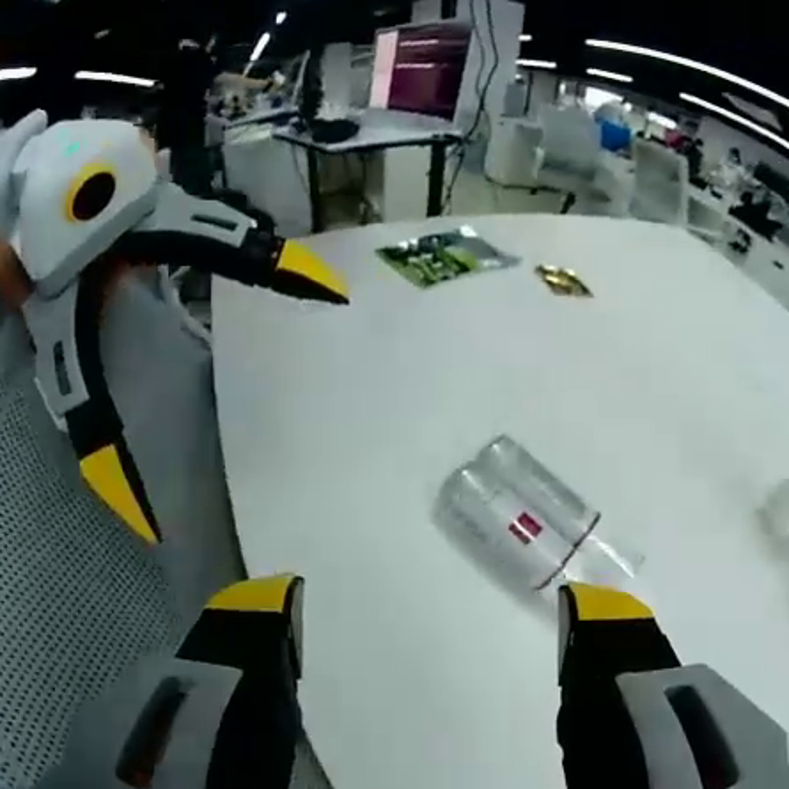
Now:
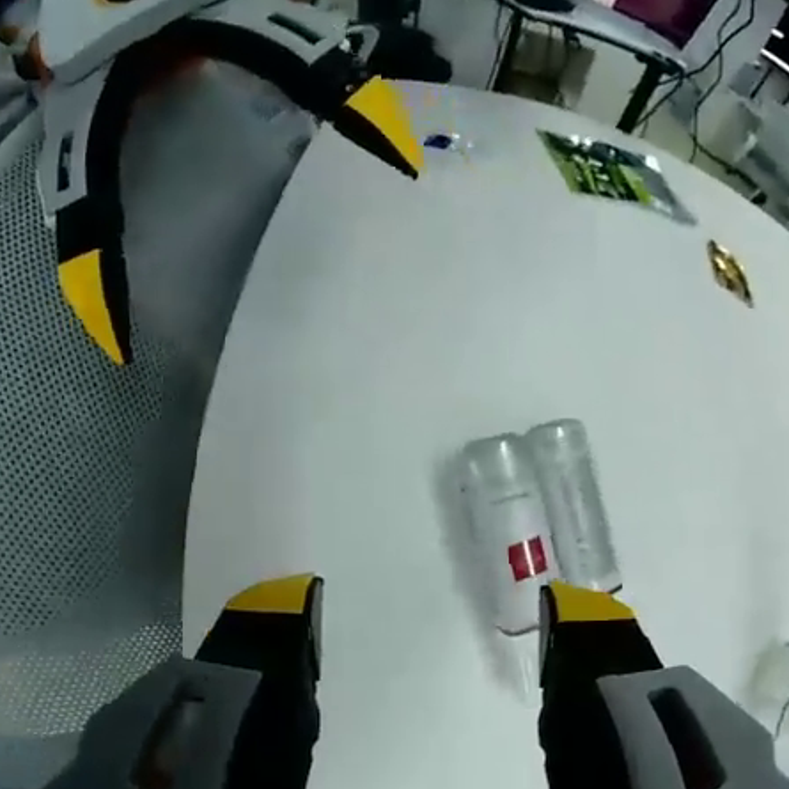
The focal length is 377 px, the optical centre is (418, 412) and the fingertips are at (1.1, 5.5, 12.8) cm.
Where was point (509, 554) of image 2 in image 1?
[512, 532]
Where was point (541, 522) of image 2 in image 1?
[519, 503]
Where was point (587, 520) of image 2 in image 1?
[549, 487]
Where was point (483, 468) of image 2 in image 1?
[462, 493]
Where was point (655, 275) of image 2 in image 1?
[508, 317]
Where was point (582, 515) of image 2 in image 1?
[544, 486]
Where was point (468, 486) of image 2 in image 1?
[459, 508]
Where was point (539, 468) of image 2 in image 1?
[498, 473]
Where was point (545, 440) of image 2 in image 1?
[491, 455]
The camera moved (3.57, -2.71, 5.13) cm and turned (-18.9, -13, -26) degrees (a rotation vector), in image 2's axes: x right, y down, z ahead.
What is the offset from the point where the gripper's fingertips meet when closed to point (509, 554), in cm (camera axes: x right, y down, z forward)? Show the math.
Same point in image 1: (512, 532)
Lens distortion: small
Corrected for the turn = (512, 532) rotated by (18.9, 13, 26) degrees = (561, 459)
Parallax in y = 459 − 554 = -95 px
Pixels from centre = 459 − 412 = 47 px
Depth = (focal length × move down − pixels from centre × move ahead) / parallax = (377 × (-2.71) − 47 × 5.13) / (-95) = (-1021.67 − 241.11) / (-95) = -1262.78 / (-95) = 13.3 cm
Right of the camera ≈ 3.5 cm
Down from the camera ≈ 5.4 cm
From the fingertips = (right, down, depth) − fingertips = (3.5, 5.4, 13.3) − (1.1, 5.5, 12.8) = (2.4, -0.1, 0.5) cm
Between the fingers? maybe
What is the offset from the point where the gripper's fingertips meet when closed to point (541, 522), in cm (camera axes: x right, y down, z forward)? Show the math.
Same point in image 1: (519, 503)
Lens distortion: small
Corrected for the turn = (519, 503) rotated by (18.9, 13, 26) degrees = (583, 439)
Parallax in y = 439 − 522 = -83 px
Pixels from centre = 439 − 412 = 27 px
Depth = (focal length × move down − pixels from centre × move ahead) / parallax = (377 × (-2.71) − 27 × 5.13) / (-83) = (-1021.67 − 138.51) / (-83) = -1160.18 / (-83) = 14.0 cm
Right of the camera ≈ 4.9 cm
Down from the camera ≈ 4.4 cm
From the fingertips = (right, down, depth) − fingertips = (4.9, 4.4, 14.0) − (1.1, 5.5, 12.8) = (3.8, -1.1, 1.2) cm
Between the fingers? maybe
